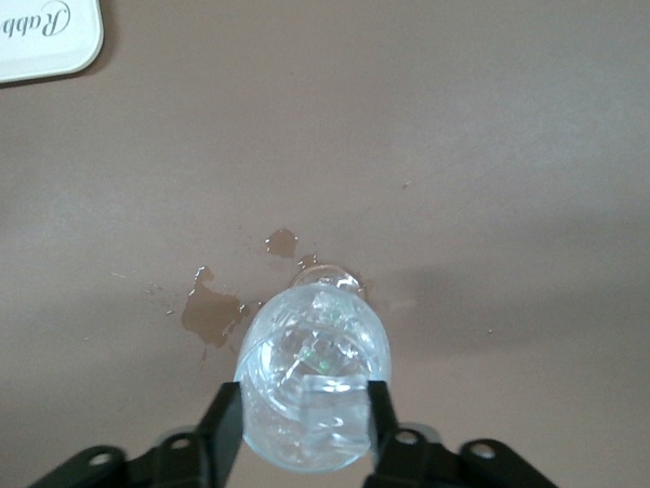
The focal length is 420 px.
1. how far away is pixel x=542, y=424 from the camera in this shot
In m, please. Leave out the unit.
0.363
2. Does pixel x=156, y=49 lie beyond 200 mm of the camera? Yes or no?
yes
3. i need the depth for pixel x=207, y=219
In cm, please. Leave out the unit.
36.8
